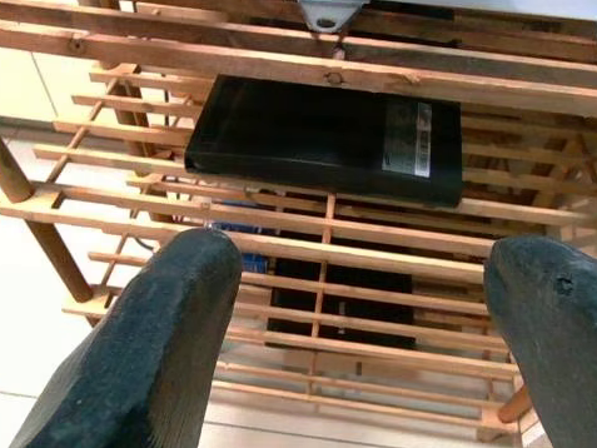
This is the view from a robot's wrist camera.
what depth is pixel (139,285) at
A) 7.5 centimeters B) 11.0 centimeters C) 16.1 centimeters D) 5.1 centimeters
A)
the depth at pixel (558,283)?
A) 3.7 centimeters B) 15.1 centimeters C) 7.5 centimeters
C)
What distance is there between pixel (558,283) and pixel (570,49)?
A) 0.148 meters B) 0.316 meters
B)
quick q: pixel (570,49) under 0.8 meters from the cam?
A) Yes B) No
A)
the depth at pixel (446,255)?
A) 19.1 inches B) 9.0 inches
A)
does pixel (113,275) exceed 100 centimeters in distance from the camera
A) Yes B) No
B)
